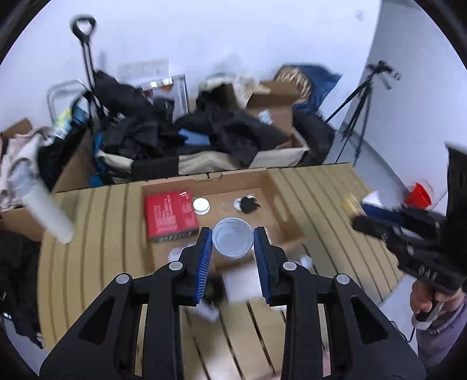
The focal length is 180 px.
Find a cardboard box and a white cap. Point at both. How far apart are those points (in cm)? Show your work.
Cardboard box: at (273, 202), depth ≈ 43.5 cm
White cap: at (201, 205), depth ≈ 40.3 cm
Difference across the image ≈ 17.1 cm
Depth difference = 43.5 - 40.3 = 3.2 cm
Total distance = sqrt(difference across the image^2 + depth difference^2) = sqrt(17.1^2 + 3.2^2) = 17.4 cm
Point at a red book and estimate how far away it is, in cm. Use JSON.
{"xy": [170, 215], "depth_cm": 35.3}
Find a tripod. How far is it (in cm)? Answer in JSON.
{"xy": [358, 109], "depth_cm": 85.0}
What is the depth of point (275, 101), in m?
0.587
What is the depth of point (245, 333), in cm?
24.8
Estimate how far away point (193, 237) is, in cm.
36.5
